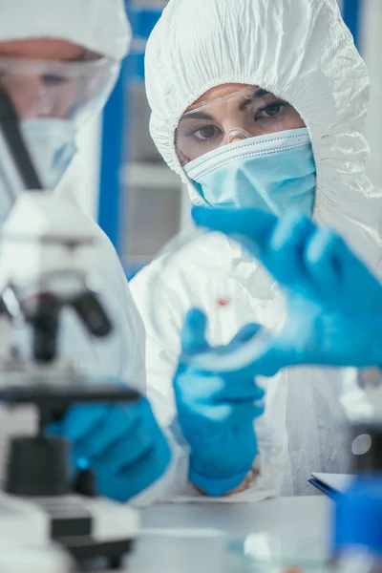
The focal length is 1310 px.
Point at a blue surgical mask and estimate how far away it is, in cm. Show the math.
Position in the image: (259, 173)
Edges: (189, 178), (315, 169)
Apparent size = √((315 - 189)² + (178 - 169)²) = 126 px
Physical size ≈ 14.5 cm
Depth = focal length × physical size / apparent size = 1310 × 14.5 / 126 = 150.8 cm
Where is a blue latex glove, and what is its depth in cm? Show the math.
Position in the image: (216, 413)
Edges: (201, 311), (225, 493)
Apparent size = √((225 - 201)² + (493 - 311)²) = 184 px
Physical size ≈ 17.6 cm
Depth = focal length × physical size / apparent size = 1310 × 17.6 / 184 = 125.3 cm
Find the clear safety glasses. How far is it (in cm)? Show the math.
Position in the image: (231, 120)
Edges: (175, 138), (288, 103)
Apparent size = √((288 - 175)² + (138 - 103)²) = 118 px
Physical size ≈ 14.0 cm
Depth = focal length × physical size / apparent size = 1310 × 14.0 / 118 = 155.4 cm
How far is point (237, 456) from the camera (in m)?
1.300
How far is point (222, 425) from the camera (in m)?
1.251
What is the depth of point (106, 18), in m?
1.291
